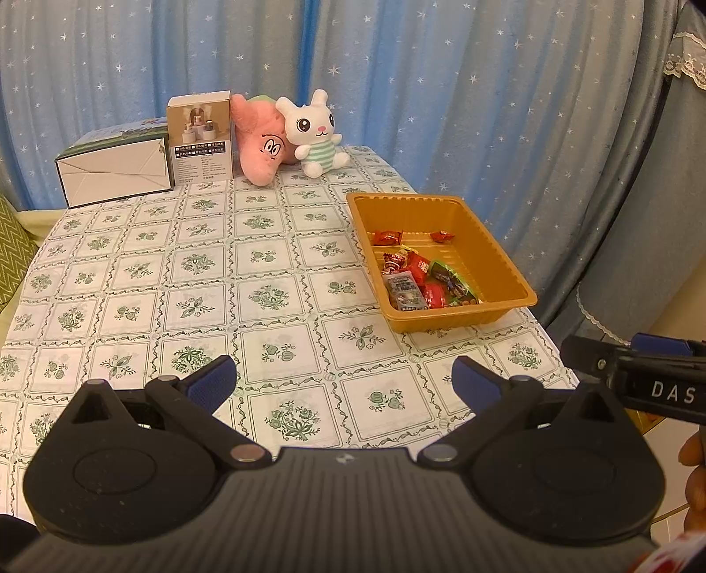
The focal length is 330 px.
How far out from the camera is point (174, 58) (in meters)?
0.706

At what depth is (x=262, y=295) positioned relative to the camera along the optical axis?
42.6 centimetres

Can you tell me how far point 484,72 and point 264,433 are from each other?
99.2 centimetres

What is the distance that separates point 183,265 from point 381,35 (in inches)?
29.25

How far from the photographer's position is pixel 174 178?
2.025 ft

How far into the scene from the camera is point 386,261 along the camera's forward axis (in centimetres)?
48.7

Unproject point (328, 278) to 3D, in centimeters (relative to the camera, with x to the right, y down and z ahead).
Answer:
(-2.3, -0.1, 46.4)

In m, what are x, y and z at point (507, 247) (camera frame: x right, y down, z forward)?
(0.663, -0.130, 1.224)

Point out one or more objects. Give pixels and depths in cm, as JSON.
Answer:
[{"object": "small product box", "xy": [201, 137], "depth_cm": 58.4}, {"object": "white rabbit plush", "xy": [311, 130], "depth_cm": 62.8}, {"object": "white box", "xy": [117, 172], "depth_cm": 54.2}, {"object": "orange plastic tray", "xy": [499, 251], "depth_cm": 44.6}, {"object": "pink star plush", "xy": [260, 141], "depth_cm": 63.8}]

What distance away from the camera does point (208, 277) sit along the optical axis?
0.442m

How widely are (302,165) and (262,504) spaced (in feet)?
2.291

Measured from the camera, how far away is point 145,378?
1.023 ft

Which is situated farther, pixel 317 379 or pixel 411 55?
pixel 411 55

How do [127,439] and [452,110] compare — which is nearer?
[127,439]

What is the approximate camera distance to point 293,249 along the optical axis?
0.504m

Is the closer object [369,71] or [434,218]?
[434,218]

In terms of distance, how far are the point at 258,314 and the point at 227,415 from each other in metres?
0.142

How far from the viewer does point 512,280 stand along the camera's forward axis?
16.20 inches
